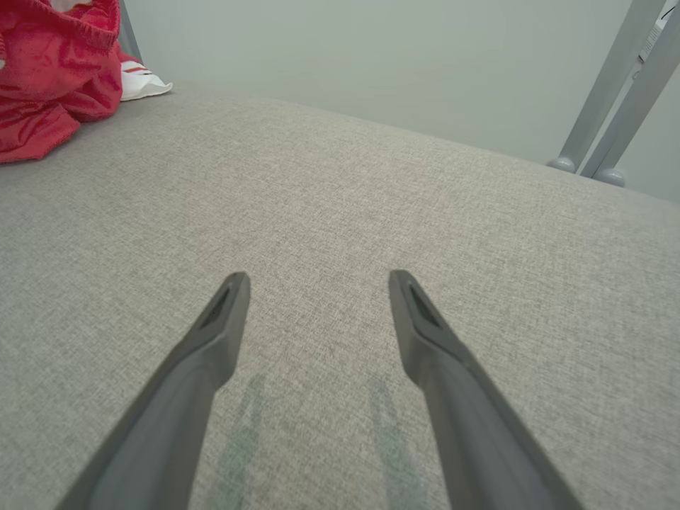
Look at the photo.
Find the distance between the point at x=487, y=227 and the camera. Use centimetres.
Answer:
21.6
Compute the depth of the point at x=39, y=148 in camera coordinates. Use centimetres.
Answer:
25.8
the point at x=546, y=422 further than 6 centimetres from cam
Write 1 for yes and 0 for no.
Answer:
1
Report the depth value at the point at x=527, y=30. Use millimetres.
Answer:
490
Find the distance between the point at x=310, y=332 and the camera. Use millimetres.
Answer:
157
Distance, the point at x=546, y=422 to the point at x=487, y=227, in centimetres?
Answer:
11.3
